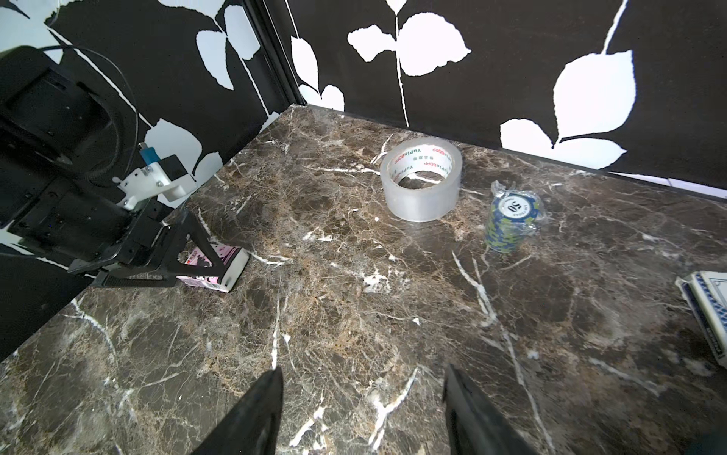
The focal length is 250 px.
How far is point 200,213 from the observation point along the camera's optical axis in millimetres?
440

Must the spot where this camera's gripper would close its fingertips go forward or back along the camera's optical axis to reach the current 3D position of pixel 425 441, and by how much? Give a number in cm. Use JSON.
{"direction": "forward", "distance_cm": 11.2}

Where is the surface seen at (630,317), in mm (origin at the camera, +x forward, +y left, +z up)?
(219, -234, -68)

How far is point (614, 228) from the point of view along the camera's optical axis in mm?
263

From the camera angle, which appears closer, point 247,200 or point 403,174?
point 403,174

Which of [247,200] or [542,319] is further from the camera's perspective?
[247,200]

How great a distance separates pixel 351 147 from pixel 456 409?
40.9 centimetres

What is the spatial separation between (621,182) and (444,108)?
239mm

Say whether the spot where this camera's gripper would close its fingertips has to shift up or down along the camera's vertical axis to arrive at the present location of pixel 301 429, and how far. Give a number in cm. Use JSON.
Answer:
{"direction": "down", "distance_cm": 11.5}

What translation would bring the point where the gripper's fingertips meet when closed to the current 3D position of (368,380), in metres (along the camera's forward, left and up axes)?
(0.145, -0.008, -0.078)

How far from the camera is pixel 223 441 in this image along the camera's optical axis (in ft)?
0.20

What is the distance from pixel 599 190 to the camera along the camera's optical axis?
29.0 centimetres

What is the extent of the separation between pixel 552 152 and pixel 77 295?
73.7 cm

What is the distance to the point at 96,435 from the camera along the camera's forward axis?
0.893 ft

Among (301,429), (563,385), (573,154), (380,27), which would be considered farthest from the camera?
(380,27)

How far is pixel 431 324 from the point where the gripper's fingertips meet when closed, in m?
0.18

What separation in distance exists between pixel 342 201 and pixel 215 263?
180 mm

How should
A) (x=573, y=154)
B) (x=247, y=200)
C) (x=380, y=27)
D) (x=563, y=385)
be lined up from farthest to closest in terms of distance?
(x=247, y=200) → (x=380, y=27) → (x=573, y=154) → (x=563, y=385)

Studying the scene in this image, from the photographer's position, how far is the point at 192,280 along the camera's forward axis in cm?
32.8

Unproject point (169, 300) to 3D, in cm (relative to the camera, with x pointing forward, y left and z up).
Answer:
(35.0, 26.2, -8.5)

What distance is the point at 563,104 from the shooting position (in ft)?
1.01

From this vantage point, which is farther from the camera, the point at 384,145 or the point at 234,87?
the point at 234,87

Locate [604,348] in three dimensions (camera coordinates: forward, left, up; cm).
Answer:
(21.2, -20.5, -8.9)

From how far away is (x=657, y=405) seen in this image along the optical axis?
0.19 meters

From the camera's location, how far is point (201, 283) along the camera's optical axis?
1.080ft

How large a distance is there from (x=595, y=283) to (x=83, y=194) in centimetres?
47.4

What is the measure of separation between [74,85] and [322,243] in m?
0.26
